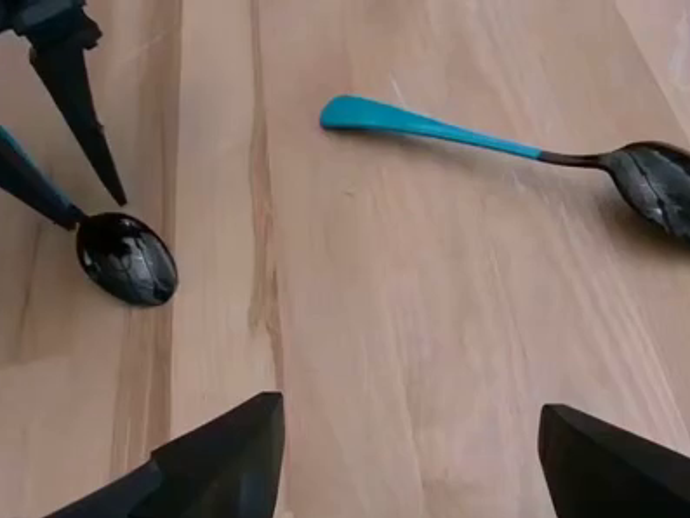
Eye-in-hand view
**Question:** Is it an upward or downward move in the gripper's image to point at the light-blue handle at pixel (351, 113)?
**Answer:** Up

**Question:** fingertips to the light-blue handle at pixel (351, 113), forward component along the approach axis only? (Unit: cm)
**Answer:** 18.9 centimetres

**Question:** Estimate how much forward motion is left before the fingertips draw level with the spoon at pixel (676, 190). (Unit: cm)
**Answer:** 12.3 centimetres

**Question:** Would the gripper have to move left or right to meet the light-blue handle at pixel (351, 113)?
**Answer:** Left

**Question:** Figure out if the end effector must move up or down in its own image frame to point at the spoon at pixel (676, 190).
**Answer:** Up

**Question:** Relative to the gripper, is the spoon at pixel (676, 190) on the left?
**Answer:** No

